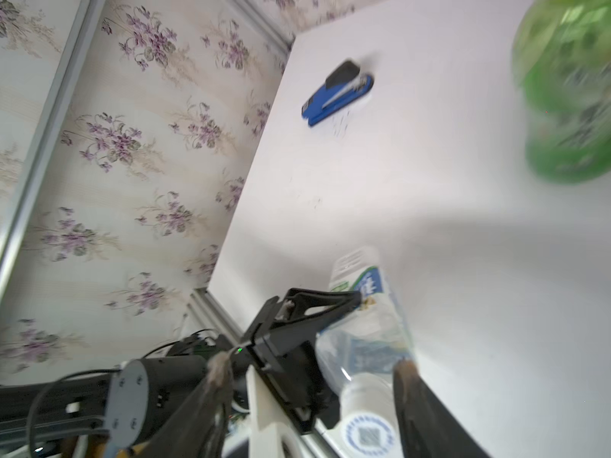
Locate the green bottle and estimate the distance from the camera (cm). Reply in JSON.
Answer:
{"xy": [577, 99], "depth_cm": 15.9}

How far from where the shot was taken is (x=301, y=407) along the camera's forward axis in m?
0.212

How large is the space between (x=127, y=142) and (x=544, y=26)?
71.2 cm

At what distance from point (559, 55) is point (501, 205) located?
18.1cm

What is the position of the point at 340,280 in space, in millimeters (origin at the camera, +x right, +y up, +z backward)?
(34, -46, -249)

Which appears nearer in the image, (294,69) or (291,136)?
(291,136)

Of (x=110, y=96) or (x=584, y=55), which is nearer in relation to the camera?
(x=584, y=55)

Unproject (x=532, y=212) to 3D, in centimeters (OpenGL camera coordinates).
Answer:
(24.8, 1.7, -27.6)

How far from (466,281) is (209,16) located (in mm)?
778

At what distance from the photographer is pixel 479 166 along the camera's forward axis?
1.058 ft

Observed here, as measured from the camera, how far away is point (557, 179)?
261 mm

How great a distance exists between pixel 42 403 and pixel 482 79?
59.9 cm

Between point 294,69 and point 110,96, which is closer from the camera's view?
point 110,96

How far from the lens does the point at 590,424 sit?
21.8 centimetres

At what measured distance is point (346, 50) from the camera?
0.551 metres

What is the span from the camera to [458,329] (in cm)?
29.7

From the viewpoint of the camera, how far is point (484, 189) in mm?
313

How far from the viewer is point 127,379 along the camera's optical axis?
0.747 feet
